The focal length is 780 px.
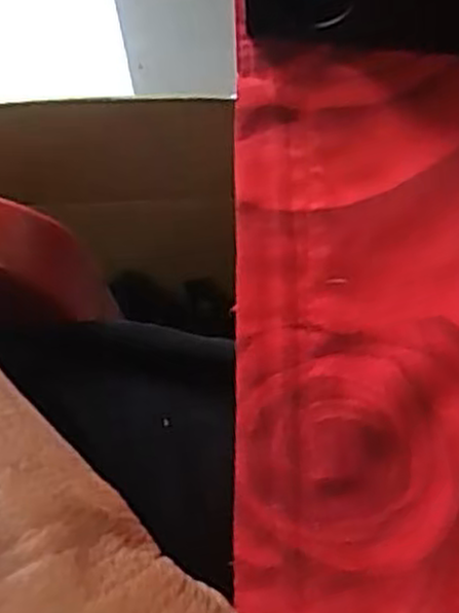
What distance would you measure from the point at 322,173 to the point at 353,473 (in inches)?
4.33

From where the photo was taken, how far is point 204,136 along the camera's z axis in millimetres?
626

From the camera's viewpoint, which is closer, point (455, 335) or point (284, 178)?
point (455, 335)

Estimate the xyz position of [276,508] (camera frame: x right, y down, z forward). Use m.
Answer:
(0.013, 0.056, 0.213)

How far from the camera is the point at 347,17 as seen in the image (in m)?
0.304

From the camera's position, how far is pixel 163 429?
0.957ft

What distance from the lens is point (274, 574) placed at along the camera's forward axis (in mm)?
204

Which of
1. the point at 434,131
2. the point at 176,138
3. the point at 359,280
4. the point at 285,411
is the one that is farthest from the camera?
the point at 176,138

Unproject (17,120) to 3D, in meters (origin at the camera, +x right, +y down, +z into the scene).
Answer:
(-0.152, -0.134, 0.608)

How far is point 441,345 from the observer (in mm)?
239

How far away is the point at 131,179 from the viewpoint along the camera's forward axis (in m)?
0.658

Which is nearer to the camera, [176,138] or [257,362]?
[257,362]

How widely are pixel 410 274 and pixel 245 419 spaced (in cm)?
7.6

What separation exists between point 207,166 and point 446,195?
39.7cm

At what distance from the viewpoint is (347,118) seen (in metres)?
0.289

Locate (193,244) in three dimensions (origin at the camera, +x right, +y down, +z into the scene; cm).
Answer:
(-3.0, -5.3, 70.1)

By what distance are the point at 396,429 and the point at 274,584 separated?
5.8 cm

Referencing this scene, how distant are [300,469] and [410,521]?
0.034 m

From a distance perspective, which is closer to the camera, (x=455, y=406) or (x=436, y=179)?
(x=455, y=406)

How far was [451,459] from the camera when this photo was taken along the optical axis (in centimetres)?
22.2

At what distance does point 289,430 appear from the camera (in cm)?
22.4

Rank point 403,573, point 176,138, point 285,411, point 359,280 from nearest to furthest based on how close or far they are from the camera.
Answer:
1. point 403,573
2. point 285,411
3. point 359,280
4. point 176,138
